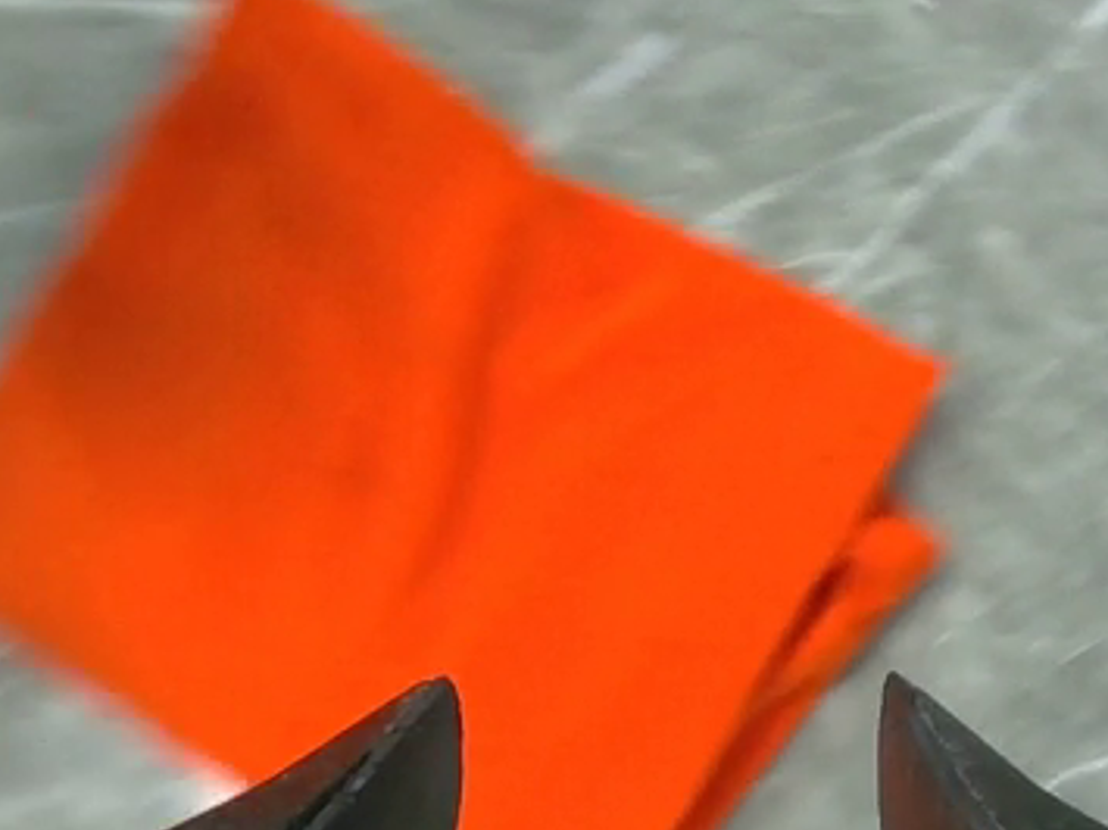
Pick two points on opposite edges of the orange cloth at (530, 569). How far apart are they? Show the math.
Physical size ≈ 25.6 cm
Opposite edges: (54, 278), (792, 729)
Size in the image = √((792 − 54)² + (729 − 278)²) = 865 px
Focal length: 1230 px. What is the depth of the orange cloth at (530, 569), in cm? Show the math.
Depth = focal length × physical size ÷ size in the image = 1230 × 25.6 ÷ 865 = 36.4 cm
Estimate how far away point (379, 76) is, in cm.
38.2
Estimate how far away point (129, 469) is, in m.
0.366
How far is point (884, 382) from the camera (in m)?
0.346
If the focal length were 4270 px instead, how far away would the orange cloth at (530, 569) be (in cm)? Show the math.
Depth = focal length × physical size ÷ size in the image = 4270 × 25.6 ÷ 865 = 126.4 cm
